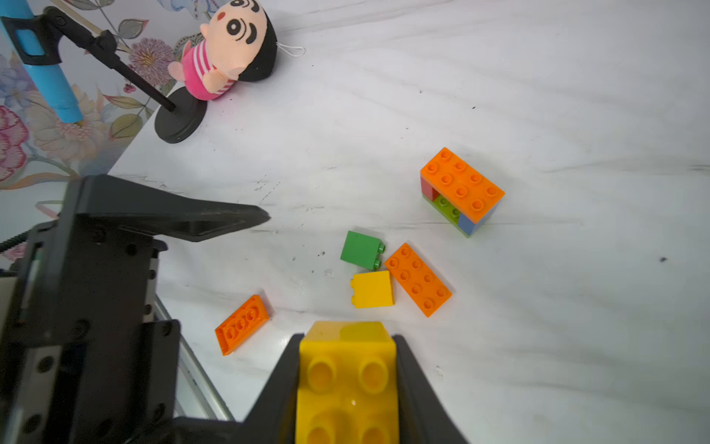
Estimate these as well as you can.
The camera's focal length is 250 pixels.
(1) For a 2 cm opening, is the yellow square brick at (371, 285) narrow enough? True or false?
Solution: False
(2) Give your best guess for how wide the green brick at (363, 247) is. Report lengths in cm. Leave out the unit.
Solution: 3.8
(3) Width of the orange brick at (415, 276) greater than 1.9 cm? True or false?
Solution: True
